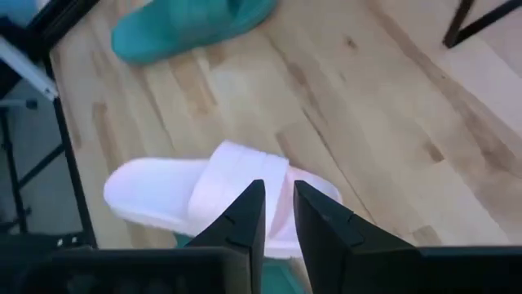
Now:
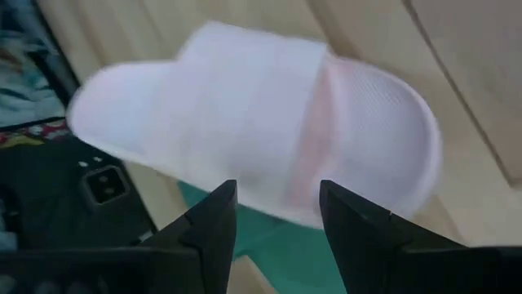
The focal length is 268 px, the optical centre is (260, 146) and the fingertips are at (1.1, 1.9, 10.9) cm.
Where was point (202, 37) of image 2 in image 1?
[225, 147]
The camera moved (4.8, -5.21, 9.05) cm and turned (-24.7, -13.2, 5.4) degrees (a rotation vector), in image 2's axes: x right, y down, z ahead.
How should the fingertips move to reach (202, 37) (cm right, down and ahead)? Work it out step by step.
Match in image 1: (225, 147)
Lens distortion: small
Without the rotation = (225, 147) rotated by (24.7, 13.2, -5.4) degrees = (282, 24)
Disparity in x = 282 - 202 = 80 px
Pixels from centre = 282 - 260 = 22 px
Depth = (focal length * move right - pixels from centre * move ahead) / disparity = (268 * 4.8 - 22 * 9.05) / 80 = (1286.4 - 199.1) / 80 = 1087.3 / 80 = 13.6 cm
Right of the camera = (x - centre x) * depth / focal length = (202 - 260) * 13.6 / 268 = -2.9 cm
Down from the camera = (y - centre y) * depth / focal length = (37 - 146) * 13.6 / 268 = -5.5 cm
From the fingertips = (right, down, depth) - fingertips = (-2.9, -5.5, 13.6) - (1.1, 1.9, 10.9) = (-4.0, -7.4, 2.7) cm
If I closed now, would that point be between the fingertips? no
